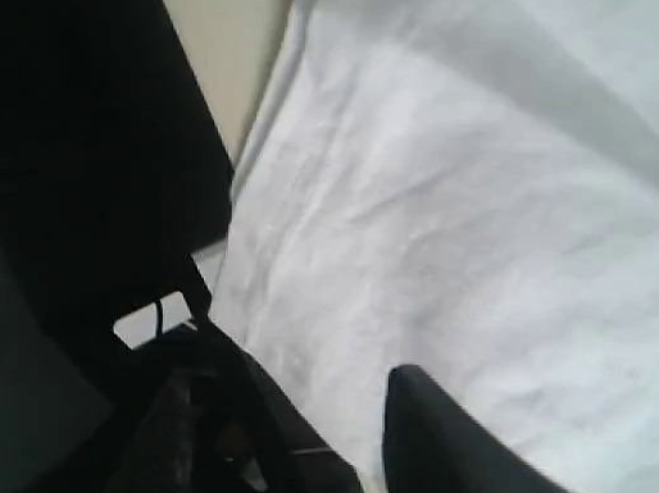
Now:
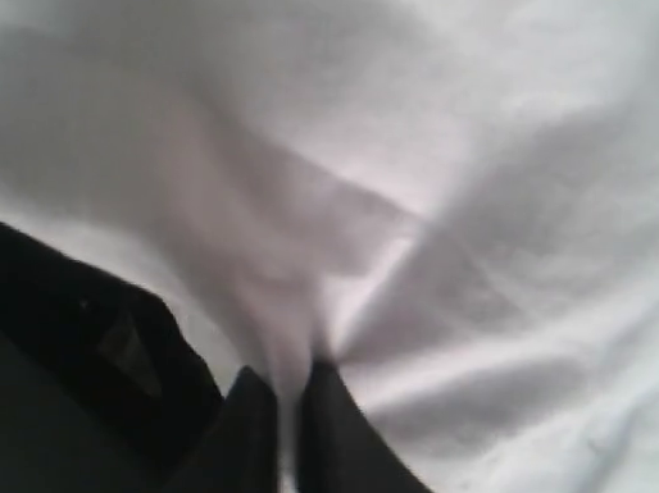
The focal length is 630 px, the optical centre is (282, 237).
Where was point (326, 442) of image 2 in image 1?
on the gripper
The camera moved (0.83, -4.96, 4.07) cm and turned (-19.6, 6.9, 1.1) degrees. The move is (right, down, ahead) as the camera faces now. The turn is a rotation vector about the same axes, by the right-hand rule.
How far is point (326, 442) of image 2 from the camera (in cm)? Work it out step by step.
Same point in image 1: it moves with the camera, so can't triangulate
Depth by eye ≈ 8.8 cm
